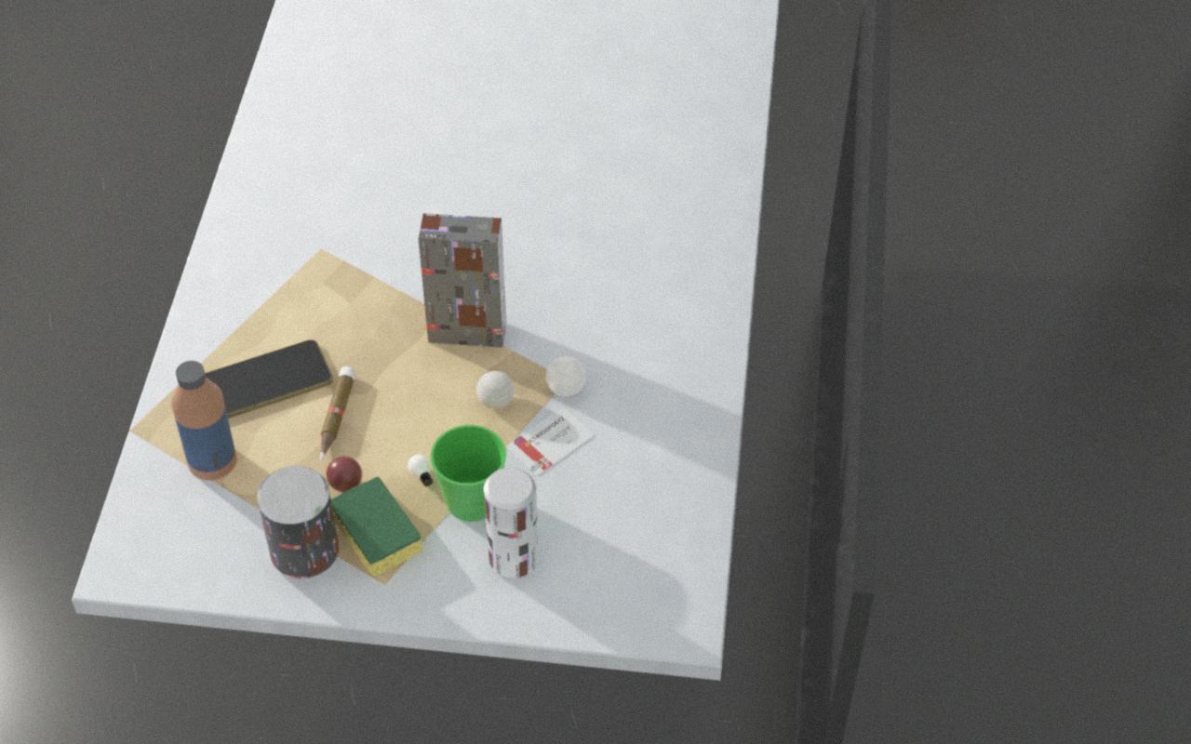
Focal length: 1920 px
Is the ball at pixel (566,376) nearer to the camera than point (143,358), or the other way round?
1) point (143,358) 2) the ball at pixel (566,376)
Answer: 2
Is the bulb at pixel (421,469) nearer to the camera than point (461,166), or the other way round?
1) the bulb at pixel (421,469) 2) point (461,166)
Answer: 1
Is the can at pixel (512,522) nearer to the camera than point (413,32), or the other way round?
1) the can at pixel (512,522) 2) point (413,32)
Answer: 1
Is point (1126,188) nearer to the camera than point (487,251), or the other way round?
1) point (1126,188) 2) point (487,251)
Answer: 2
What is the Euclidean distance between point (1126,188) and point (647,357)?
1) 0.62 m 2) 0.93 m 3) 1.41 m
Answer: 3
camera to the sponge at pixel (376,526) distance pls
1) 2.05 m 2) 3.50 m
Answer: 1
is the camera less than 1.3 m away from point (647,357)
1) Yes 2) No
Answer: 2
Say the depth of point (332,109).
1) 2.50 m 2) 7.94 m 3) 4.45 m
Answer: 1
